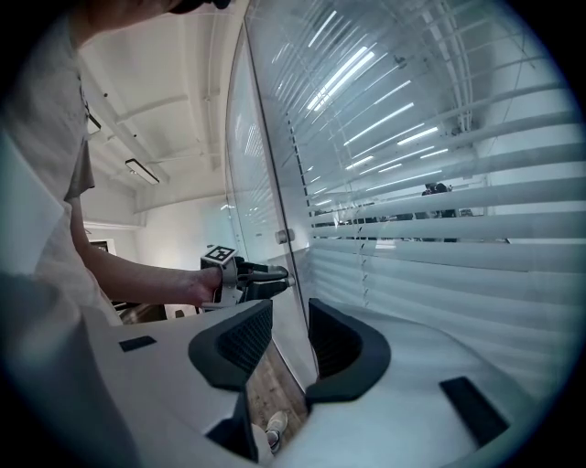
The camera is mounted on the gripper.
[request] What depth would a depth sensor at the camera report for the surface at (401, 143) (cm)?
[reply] Maybe 9.6 centimetres.
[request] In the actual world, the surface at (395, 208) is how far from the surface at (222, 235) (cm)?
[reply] About 449.8 centimetres.
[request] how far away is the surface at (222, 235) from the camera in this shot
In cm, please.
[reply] The depth is 402.7 centimetres.
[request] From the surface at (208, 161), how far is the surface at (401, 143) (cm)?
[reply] Around 481.5 centimetres.
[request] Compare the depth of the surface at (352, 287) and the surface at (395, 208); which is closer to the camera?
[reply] The surface at (395, 208) is the nearer one.
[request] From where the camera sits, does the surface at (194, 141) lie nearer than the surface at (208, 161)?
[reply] Yes.
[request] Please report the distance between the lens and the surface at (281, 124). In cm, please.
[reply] Depth: 28.3 centimetres.
